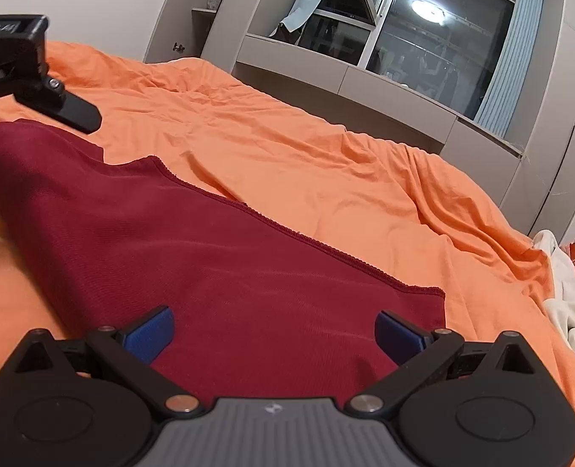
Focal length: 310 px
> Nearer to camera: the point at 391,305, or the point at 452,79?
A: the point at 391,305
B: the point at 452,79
A
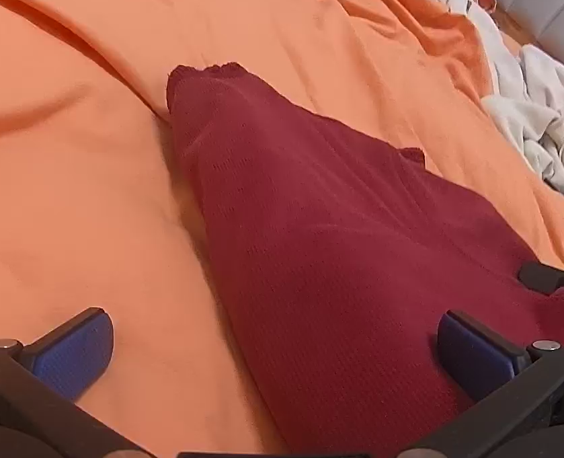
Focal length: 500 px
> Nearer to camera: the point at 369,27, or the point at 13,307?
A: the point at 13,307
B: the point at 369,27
A
